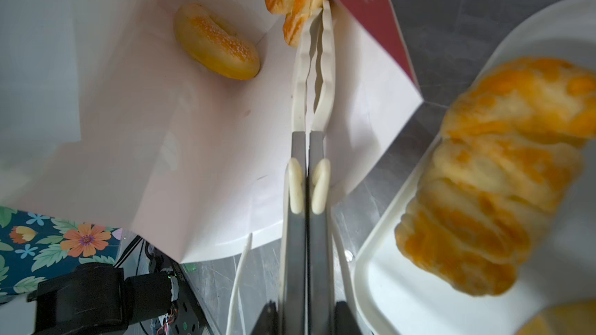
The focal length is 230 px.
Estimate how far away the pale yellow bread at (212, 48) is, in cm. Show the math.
True size ≈ 5.2 cm
Edge pixels: (202, 64), (229, 24)
Size in pixels = √((229 − 202)² + (64 − 24)²) = 48 px
Depth = focal length × true size ÷ size in pixels = 230 × 5.2 ÷ 48 = 24.9 cm
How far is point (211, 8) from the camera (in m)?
0.251
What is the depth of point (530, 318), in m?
0.127
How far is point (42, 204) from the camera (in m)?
0.129
